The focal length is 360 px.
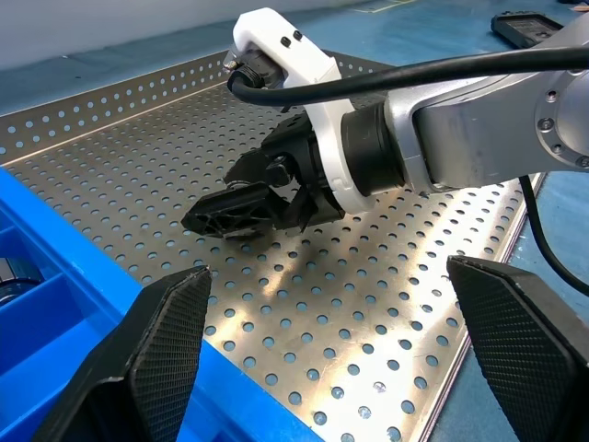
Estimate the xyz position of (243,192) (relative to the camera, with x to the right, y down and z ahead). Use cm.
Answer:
(-3.0, -1.8, 21.1)

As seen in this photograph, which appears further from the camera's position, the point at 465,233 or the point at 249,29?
the point at 465,233

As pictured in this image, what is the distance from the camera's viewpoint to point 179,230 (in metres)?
0.25

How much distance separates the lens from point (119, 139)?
1.109 ft

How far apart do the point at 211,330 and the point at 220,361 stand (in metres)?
0.08

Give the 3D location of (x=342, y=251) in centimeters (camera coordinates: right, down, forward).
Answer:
(3.2, 1.9, 24.4)

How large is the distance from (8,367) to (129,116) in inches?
10.69

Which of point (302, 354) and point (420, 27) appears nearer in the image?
point (302, 354)

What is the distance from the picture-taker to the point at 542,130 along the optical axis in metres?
0.14

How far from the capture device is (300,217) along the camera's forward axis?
213mm

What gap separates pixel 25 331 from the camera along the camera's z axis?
0.576 feet

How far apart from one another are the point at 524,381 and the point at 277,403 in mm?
71

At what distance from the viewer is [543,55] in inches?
4.15

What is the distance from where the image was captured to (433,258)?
0.801 ft

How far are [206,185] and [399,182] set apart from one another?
16.5cm

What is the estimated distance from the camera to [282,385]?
0.18 m

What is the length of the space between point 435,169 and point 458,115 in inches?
1.19

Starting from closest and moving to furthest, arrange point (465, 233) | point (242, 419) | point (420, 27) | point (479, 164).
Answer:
point (242, 419) < point (479, 164) < point (465, 233) < point (420, 27)

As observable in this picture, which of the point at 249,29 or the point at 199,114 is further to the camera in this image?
the point at 199,114

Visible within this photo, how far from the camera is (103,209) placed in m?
0.27

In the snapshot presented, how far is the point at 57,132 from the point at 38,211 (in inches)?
8.00

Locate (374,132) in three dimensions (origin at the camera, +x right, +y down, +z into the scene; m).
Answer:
(0.039, -0.045, 0.180)

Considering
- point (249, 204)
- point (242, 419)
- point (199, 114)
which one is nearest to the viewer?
point (242, 419)
